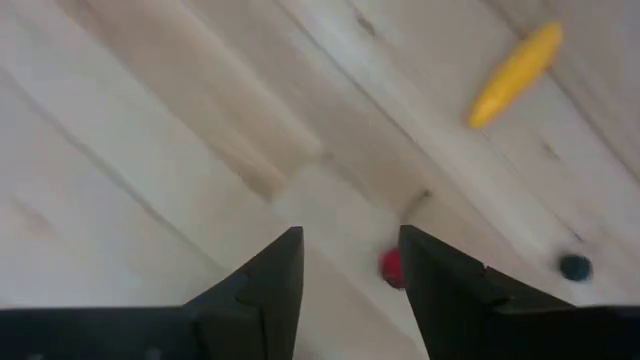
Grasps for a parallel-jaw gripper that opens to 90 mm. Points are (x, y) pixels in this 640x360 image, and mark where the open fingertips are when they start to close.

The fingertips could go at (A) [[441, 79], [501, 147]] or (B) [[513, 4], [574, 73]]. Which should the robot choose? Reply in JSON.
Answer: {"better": "B", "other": "slips"}

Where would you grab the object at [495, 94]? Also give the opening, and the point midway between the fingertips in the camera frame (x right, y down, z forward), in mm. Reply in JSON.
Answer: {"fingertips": [[482, 53], [535, 103]], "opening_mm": 39, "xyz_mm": [98, -54, 170]}

